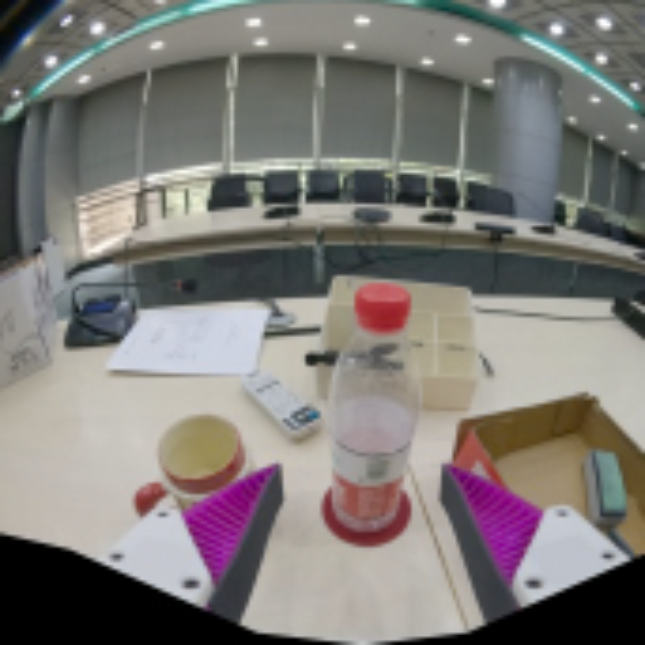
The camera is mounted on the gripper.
[request] The spot at pixel x=420, y=148 closer than 200 cm to the lens? Format: JSON
[reply] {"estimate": false}
[request] Need to know if the spot at pixel x=533, y=167 is further from the camera than the spot at pixel x=526, y=337. Format: JSON
[reply] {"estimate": true}
[request] What depth would a depth sensor at the camera report for the spot at pixel x=465, y=247? (in cm) Format: JSON
[reply] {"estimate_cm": 169.9}
[request] Is the spot at pixel x=431, y=458 or is the spot at pixel x=235, y=390 the farther one from the camera? Format: JSON
[reply] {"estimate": "spot at pixel x=235, y=390"}
